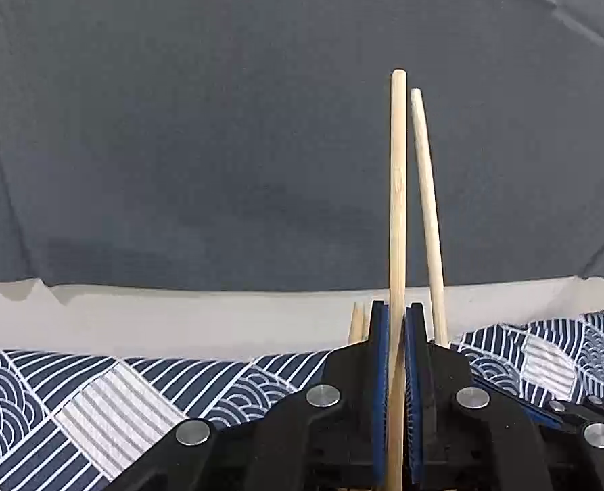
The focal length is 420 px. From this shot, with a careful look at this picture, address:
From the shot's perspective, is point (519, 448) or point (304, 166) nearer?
point (519, 448)

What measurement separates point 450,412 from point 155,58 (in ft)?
0.738

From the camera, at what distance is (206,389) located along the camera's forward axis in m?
0.297

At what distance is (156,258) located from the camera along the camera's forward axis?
0.318 meters

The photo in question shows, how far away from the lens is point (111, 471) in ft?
0.750

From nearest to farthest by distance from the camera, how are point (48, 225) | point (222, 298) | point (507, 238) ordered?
point (48, 225), point (222, 298), point (507, 238)

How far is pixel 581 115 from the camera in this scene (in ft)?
0.988

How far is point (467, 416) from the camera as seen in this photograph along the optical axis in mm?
70

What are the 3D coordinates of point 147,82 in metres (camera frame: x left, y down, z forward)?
(0.095, -0.091, 0.221)

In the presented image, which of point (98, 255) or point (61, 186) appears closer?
point (61, 186)

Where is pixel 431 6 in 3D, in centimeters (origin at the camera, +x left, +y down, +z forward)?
(-7.4, -14.7, 21.6)

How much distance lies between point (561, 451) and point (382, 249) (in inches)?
12.31

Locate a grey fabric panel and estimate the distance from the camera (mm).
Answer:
(260, 42), 218 mm

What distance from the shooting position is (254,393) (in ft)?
1.006

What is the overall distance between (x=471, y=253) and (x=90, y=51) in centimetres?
38.6

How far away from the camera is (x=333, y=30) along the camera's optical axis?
22.0 centimetres

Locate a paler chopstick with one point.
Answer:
(427, 191)

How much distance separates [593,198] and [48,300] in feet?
1.914

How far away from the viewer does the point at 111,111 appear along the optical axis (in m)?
0.227
